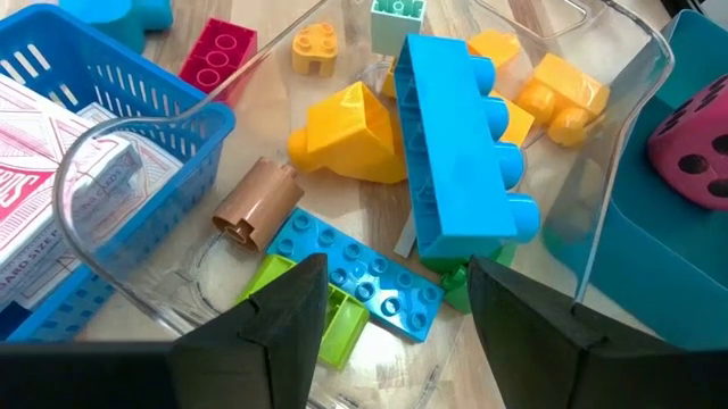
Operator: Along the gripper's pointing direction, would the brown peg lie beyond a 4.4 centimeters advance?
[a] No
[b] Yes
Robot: [b]
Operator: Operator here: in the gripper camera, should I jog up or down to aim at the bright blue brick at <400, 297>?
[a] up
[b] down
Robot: [b]
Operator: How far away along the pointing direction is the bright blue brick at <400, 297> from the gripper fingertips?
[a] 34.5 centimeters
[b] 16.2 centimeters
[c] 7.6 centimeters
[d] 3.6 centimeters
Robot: [c]
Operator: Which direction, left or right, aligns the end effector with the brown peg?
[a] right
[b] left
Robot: [b]
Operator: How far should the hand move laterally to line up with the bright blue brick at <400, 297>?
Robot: 0.9 centimeters to the right
